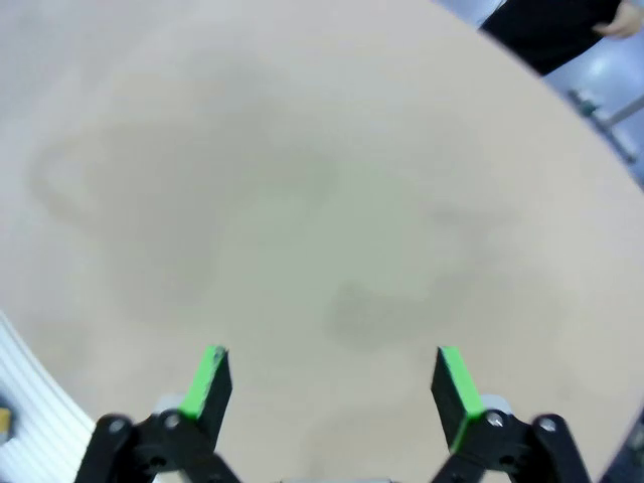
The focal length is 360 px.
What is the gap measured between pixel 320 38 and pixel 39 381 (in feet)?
1.502

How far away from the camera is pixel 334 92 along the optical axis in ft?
1.036

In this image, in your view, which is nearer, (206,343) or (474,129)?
(206,343)

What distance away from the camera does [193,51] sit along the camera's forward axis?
12.41 inches

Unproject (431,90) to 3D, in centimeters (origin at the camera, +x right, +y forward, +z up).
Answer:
(10.4, 32.1, 15.6)

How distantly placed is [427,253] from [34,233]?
388 mm

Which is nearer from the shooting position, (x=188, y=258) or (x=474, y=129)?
(x=188, y=258)

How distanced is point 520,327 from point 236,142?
1.012 ft

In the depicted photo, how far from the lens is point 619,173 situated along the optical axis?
12.81 inches

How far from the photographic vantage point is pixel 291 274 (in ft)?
0.970

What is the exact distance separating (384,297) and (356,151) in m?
0.128

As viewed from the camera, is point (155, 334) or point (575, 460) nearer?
point (575, 460)

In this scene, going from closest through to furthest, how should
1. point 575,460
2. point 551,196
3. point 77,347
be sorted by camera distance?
point 575,460 < point 77,347 < point 551,196

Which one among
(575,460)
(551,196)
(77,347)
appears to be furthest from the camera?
(551,196)

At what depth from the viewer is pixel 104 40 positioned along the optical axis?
0.314m

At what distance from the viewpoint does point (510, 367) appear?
0.293 meters

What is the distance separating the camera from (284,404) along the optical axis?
284 mm

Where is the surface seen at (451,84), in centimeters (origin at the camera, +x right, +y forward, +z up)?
(12.7, 32.4, 16.6)

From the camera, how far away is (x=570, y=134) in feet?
1.072

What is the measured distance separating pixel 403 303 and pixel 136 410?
259 millimetres

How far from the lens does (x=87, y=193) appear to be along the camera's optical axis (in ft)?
0.969

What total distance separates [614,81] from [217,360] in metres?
2.223

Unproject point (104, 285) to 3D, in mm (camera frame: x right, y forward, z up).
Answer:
(-202, 288, -33)
